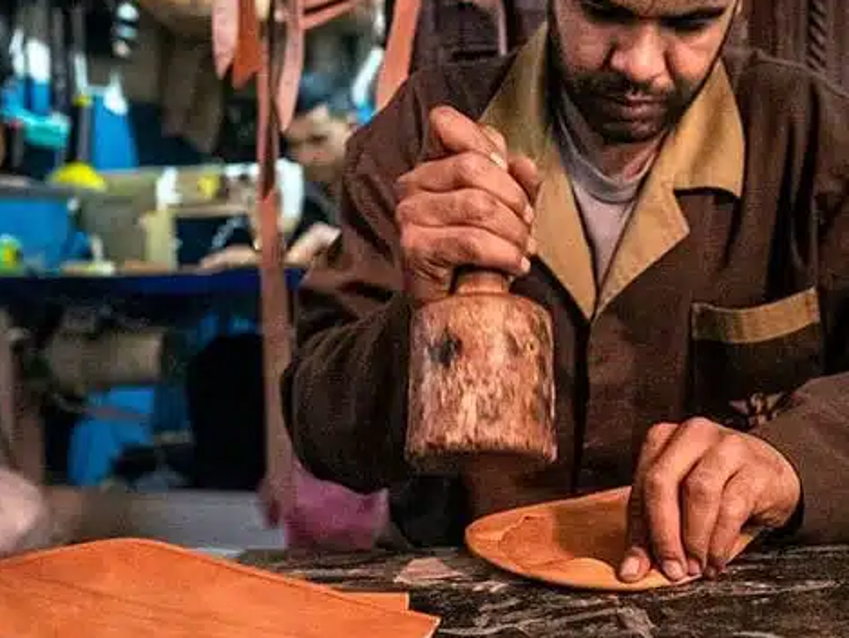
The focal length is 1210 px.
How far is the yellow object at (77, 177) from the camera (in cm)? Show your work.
Edge pixels: (50, 175), (106, 184)
Actual span ≈ 20.1 cm
Apparent span = √((106 − 50)² + (184 − 175)²) = 57 px
Distance = focal length × actual span / apparent span = 1210 × 20.1 / 57 = 426.7 cm
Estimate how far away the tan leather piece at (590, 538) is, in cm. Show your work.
Edge pixels: (465, 531), (688, 578)
Actual span ≈ 21.0 cm
Apparent span = √((688 − 465)² + (578 − 531)²) = 228 px
Distance = focal length × actual span / apparent span = 1210 × 21.0 / 228 = 111.4 cm
